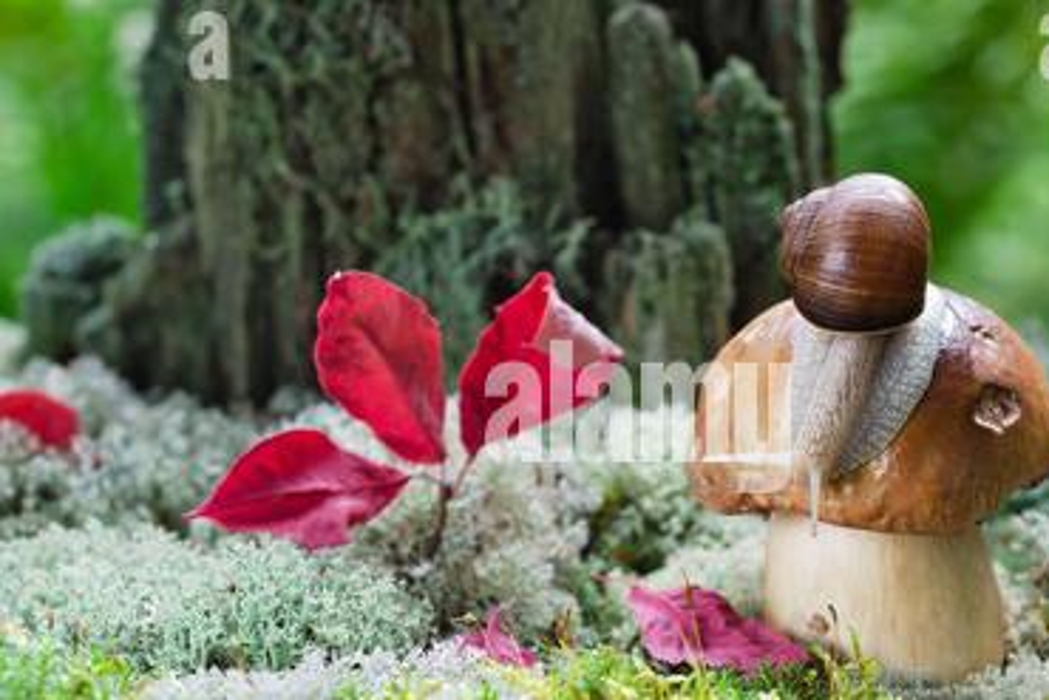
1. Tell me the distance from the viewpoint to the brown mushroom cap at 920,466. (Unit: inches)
19.6
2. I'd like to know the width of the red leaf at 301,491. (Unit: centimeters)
2.8
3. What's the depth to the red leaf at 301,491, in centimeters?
53.6
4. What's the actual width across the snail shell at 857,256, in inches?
1.3
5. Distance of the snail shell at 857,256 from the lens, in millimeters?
482
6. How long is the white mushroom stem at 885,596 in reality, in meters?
0.057
